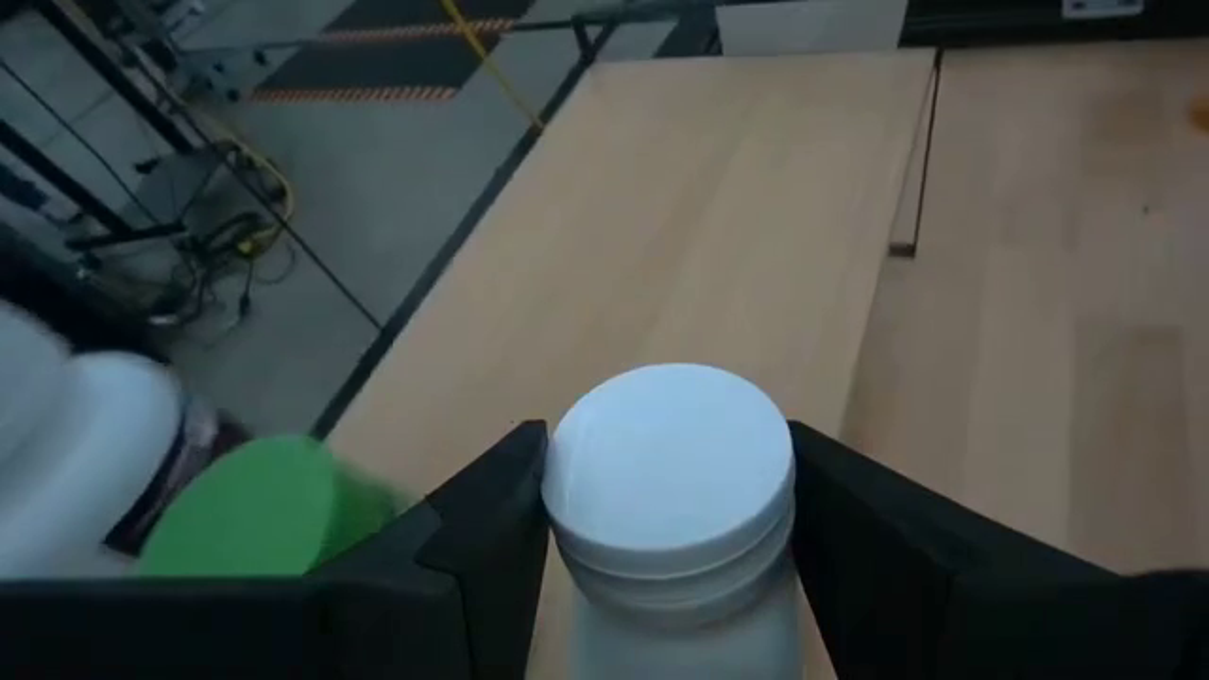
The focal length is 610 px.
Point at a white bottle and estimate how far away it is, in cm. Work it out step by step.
Location: (669, 459)
Edges: (554, 531), (792, 518)
Size in the image = √((792 − 554)² + (531 − 518)²) = 238 px
Actual size ≈ 3.2 cm
Distance = focal length × actual size / size in the image = 610 × 3.2 / 238 = 8.2 cm
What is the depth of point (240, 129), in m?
2.976
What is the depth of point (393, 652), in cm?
4.6
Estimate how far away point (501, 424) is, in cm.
23.1
